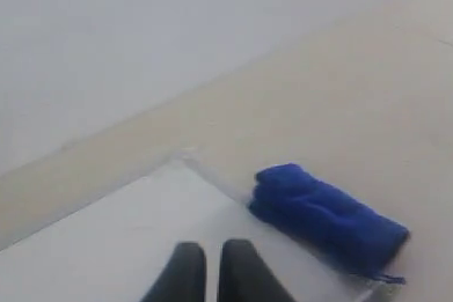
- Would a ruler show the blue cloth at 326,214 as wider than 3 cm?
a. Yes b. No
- a. Yes
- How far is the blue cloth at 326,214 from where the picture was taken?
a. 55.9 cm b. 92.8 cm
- a. 55.9 cm
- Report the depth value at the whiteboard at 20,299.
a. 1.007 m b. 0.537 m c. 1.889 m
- b. 0.537 m
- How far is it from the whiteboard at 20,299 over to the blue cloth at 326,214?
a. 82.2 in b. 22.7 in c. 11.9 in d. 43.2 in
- c. 11.9 in
